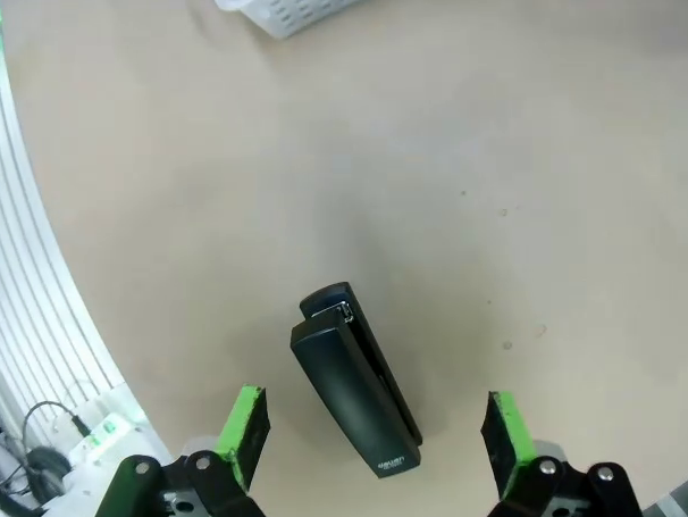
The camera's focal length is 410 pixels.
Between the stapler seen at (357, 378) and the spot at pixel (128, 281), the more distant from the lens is the spot at pixel (128, 281).
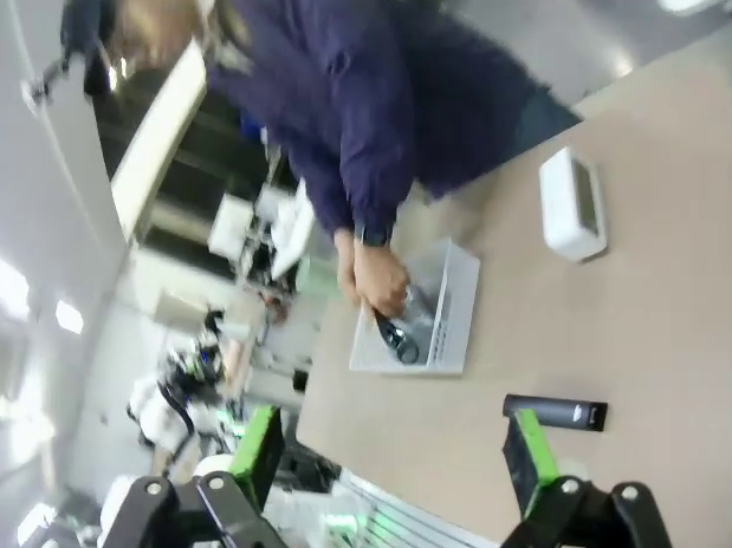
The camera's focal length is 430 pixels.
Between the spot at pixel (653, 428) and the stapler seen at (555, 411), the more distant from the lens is the stapler seen at (555, 411).
